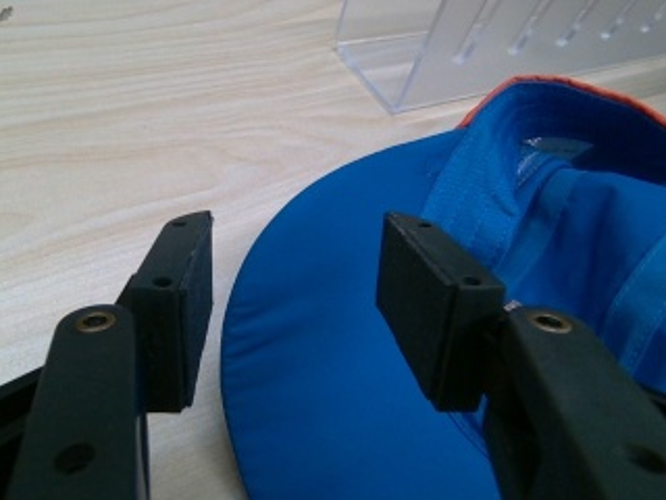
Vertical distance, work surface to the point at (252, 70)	0 millimeters
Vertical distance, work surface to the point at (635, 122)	49 millimeters
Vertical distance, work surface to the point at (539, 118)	37 millimeters
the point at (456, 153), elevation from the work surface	41 millimeters
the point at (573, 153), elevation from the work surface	25 millimeters
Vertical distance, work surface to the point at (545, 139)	27 millimeters
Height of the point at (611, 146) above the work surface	33 millimeters
